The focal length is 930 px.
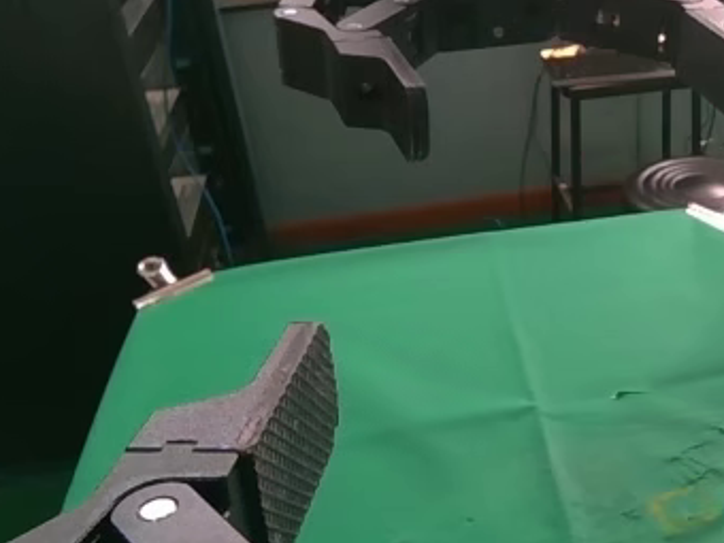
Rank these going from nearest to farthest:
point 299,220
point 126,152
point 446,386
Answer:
1. point 446,386
2. point 126,152
3. point 299,220

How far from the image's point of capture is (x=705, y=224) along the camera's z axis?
2.996 feet

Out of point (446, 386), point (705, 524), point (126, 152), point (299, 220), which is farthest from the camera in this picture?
point (299, 220)

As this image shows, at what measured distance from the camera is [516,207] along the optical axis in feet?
9.455

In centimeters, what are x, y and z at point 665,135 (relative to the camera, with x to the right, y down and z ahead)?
(90.9, -41.5, 269.7)

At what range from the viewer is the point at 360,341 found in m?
0.845

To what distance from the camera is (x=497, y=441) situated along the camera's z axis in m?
0.698

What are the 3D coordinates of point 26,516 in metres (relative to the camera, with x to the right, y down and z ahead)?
(-0.712, 0.538, 2.222)

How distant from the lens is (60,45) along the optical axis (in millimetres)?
1901

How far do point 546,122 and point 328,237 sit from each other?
29.52 inches

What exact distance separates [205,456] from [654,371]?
663 mm

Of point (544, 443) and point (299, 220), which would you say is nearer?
point (544, 443)

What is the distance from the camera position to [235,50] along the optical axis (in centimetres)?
268.4

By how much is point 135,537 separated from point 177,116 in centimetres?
243.0

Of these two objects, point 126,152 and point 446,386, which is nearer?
point 446,386

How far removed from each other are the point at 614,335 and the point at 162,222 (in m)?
1.449

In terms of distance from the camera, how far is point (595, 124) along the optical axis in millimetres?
2727

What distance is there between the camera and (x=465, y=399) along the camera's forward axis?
74.9cm

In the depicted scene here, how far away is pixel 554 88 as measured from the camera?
8.033ft

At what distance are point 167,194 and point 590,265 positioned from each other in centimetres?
132.6

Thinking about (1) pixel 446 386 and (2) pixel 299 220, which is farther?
(2) pixel 299 220

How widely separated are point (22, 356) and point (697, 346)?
1784 millimetres

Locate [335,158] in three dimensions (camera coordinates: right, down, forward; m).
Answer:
(-0.064, -0.330, 2.826)
